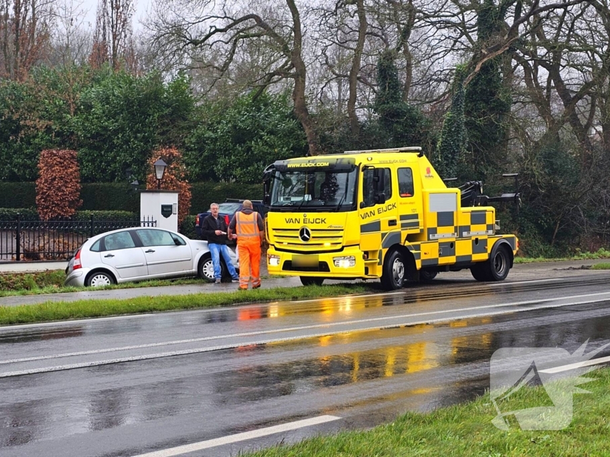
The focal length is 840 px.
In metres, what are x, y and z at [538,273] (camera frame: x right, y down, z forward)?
(6.38, 1.25, 23.02)

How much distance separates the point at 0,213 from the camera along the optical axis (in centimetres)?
3553

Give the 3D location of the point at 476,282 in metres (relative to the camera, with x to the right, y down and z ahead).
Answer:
(4.16, 1.30, 20.40)

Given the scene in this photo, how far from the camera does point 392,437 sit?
227 inches

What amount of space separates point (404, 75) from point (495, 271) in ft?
65.6

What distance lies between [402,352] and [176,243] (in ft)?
36.2

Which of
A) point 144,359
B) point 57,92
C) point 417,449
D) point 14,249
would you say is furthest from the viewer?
point 57,92

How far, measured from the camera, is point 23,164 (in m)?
38.8

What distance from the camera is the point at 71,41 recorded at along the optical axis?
210ft

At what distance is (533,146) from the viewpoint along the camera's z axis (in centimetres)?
3411

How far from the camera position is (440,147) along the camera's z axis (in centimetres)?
3231

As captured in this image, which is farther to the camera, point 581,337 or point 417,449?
point 581,337

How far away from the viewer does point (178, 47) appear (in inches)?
1293

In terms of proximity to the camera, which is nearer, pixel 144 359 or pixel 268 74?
pixel 144 359

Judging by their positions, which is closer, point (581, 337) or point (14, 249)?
point (581, 337)

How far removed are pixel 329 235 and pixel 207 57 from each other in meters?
20.3

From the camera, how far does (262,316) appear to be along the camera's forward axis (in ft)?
42.8

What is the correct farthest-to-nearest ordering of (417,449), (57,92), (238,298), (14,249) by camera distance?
(57,92), (14,249), (238,298), (417,449)

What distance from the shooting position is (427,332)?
36.9ft

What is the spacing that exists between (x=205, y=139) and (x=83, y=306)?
23161 mm

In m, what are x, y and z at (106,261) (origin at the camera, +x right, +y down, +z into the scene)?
(-4.41, 0.73, 18.60)

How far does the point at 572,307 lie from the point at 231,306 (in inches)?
229

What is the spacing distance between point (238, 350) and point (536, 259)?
22.2 m
